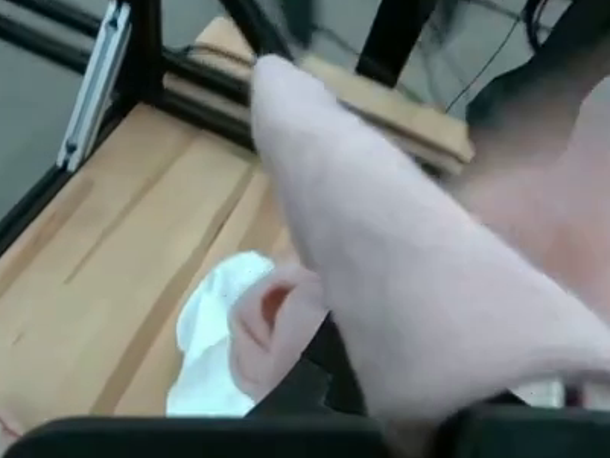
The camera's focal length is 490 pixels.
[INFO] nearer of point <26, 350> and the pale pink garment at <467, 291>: pale pink garment at <467, 291>
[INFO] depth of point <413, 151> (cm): 55.0
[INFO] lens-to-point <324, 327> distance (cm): 8.6
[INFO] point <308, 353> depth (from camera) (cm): 7.6
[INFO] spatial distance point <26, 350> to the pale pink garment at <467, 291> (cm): 37.2
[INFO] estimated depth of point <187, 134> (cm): 50.1
